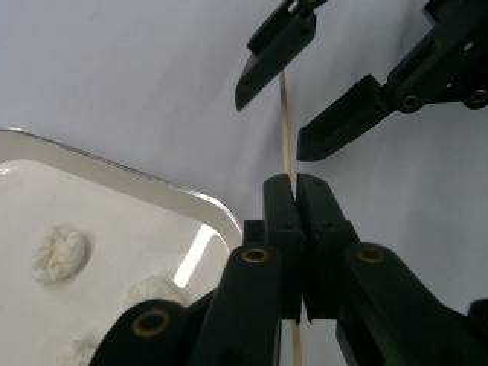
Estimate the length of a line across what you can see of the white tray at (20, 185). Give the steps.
Actual size ≈ 8.0 cm
Edge pixels: (87, 154), (87, 342)
Size in pixels = 342 - 154 = 188 px
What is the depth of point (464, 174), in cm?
16.7
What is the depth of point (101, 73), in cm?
18.8
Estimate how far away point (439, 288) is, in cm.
14.8
